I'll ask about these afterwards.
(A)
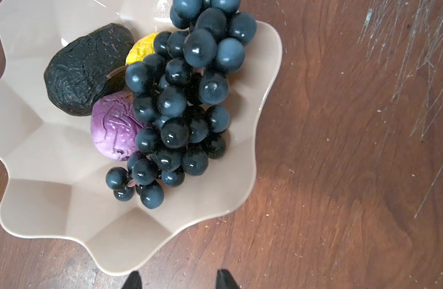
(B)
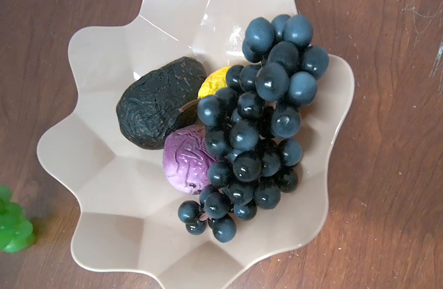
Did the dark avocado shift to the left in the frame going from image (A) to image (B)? no
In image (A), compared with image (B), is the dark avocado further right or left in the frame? left
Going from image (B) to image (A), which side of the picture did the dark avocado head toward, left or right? left
